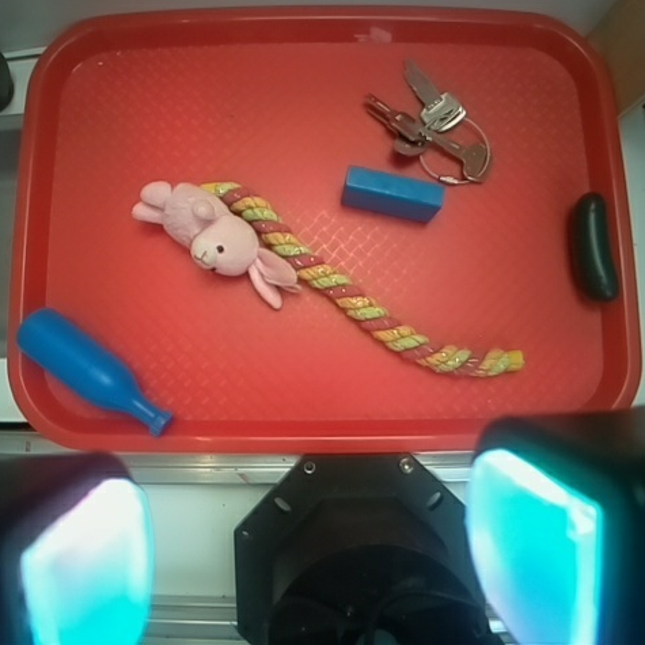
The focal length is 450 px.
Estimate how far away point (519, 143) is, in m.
0.301
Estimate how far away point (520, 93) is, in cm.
30.5
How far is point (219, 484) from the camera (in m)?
0.286
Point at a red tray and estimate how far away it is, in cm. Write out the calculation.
Pixel: (306, 427)
Edges: (15, 230), (629, 230)
Size in the image = 629 - 15 = 614 px
Real size: about 40.2 cm
Distance from the camera = focal length * real size / size in the image = 450 * 40.2 / 614 = 29.5 cm
